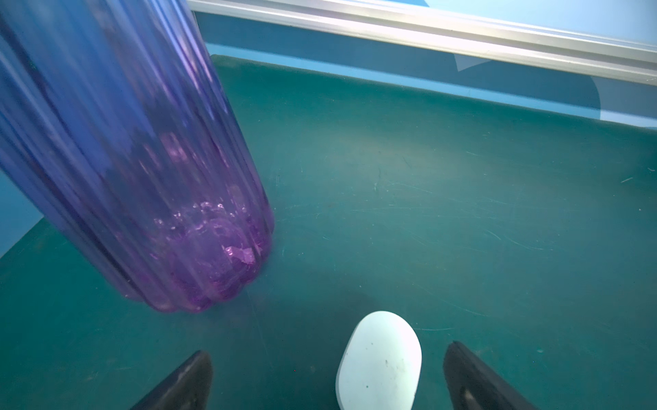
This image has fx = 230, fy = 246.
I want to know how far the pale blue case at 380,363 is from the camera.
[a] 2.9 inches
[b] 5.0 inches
b
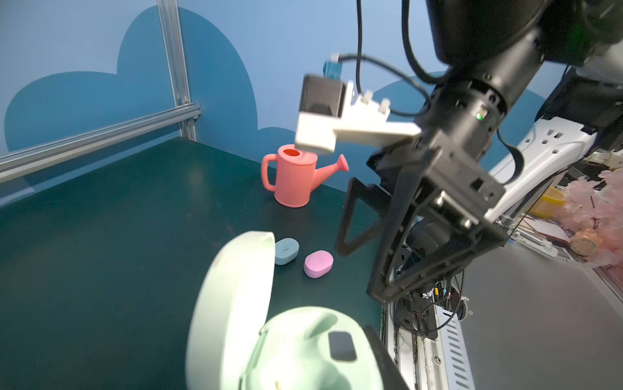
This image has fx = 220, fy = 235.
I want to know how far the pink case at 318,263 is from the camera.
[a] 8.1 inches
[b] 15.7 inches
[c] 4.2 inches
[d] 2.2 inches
b
